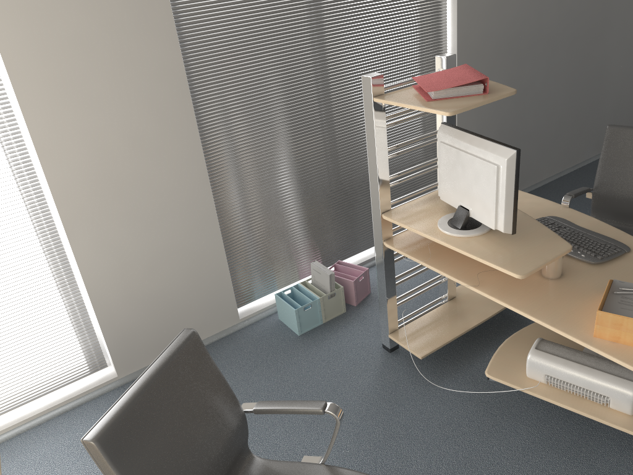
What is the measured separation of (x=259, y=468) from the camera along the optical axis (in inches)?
76.2

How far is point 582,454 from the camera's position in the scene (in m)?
2.41

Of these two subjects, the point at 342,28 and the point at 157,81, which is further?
the point at 342,28

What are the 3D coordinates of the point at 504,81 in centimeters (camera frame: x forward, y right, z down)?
(426, 146, -121)

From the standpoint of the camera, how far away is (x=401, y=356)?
3.12 meters

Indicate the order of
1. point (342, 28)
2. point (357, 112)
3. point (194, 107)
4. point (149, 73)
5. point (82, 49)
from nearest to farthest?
point (82, 49) → point (149, 73) → point (194, 107) → point (342, 28) → point (357, 112)

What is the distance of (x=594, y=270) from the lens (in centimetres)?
236

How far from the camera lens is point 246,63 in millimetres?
3083

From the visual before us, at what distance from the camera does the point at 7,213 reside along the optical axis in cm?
264

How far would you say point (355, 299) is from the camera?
3589 mm

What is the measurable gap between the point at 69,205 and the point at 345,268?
1.77 meters

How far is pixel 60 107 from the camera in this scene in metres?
2.56

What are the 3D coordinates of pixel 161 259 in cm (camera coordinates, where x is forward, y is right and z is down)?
(309, -88, 12)

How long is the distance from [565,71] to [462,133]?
282cm

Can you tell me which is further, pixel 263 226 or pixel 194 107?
pixel 263 226

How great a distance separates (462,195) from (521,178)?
2.57 metres

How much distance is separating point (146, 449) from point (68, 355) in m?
1.77

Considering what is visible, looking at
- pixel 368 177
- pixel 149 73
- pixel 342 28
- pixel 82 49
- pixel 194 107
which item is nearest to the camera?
pixel 82 49

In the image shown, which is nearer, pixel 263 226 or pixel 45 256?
pixel 45 256

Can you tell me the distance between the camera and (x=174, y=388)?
166 cm

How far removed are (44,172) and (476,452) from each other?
2.39 m

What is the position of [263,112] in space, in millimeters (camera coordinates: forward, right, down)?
(3238, -312, -739)

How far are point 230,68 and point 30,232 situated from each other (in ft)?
4.41
